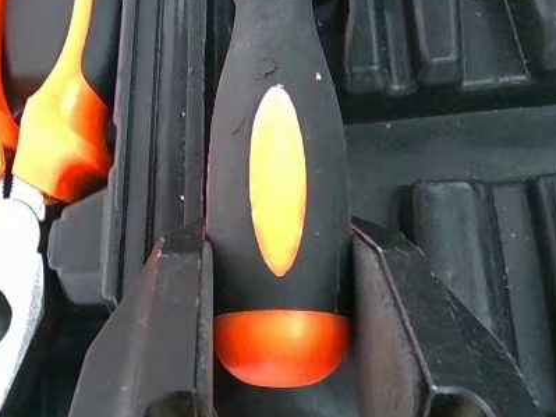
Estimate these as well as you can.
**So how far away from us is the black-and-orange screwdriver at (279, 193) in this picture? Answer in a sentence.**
Relative to the camera, the black-and-orange screwdriver at (279, 193) sits at a depth of 3.2 inches.

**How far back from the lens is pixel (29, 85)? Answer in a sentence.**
The distance between the camera and pixel (29, 85) comes out to 5.3 inches.

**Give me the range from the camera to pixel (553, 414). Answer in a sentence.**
From the viewpoint of this photo, pixel (553, 414) is 4.1 inches away.

